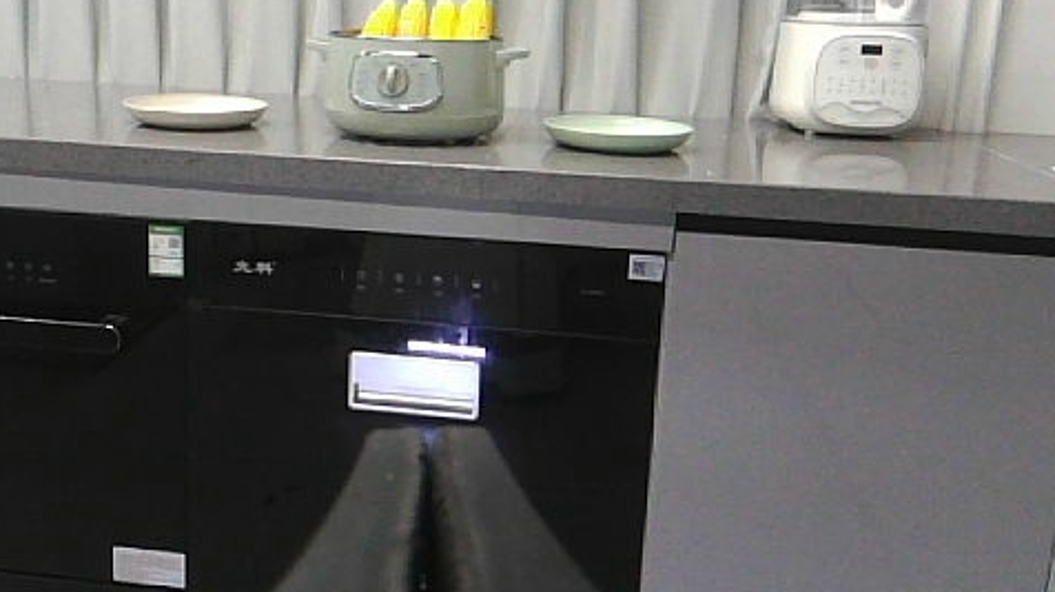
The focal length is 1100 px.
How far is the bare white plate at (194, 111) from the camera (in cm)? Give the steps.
True span ≈ 17.0 cm
Edges: (131, 111), (262, 111)
Span in pixels = 262 − 131 = 131 px
Distance from the camera = focal length × true span ÷ span in pixels = 1100 × 17.0 ÷ 131 = 142.7 cm
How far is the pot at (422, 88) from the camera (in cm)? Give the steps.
True span ≈ 23.3 cm
Edges: (322, 83), (502, 92)
Span in pixels = √((502 − 322)² + (92 − 83)²) = 180 px
Distance from the camera = focal length × true span ÷ span in pixels = 1100 × 23.3 ÷ 180 = 142.4 cm
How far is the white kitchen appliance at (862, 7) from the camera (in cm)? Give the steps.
True span ≈ 20.5 cm
Edges: (787, 2), (924, 12)
Span in pixels = √((924 − 787)² + (12 − 2)²) = 137 px
Distance from the camera = focal length × true span ÷ span in pixels = 1100 × 20.5 ÷ 137 = 164.6 cm
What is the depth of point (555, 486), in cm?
136.2
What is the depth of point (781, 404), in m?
1.291
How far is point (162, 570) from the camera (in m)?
1.471
